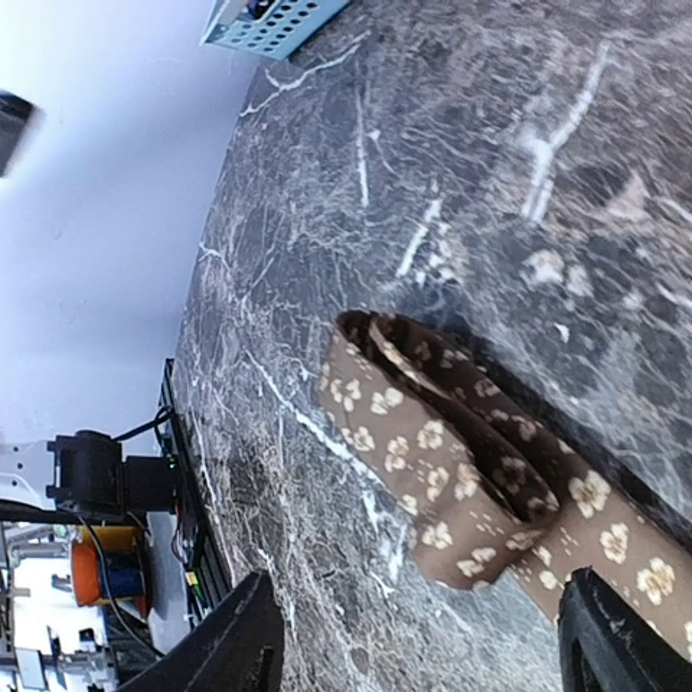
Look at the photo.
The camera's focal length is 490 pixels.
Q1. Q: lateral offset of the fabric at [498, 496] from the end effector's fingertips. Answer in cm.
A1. right by 2.0

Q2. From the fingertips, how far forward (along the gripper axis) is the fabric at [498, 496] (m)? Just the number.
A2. 0.034

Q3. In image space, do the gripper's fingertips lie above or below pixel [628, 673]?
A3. above

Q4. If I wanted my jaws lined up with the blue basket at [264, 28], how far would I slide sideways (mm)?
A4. left by 129

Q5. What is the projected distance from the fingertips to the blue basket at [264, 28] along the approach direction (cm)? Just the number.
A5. 35.4

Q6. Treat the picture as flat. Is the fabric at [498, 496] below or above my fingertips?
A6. above

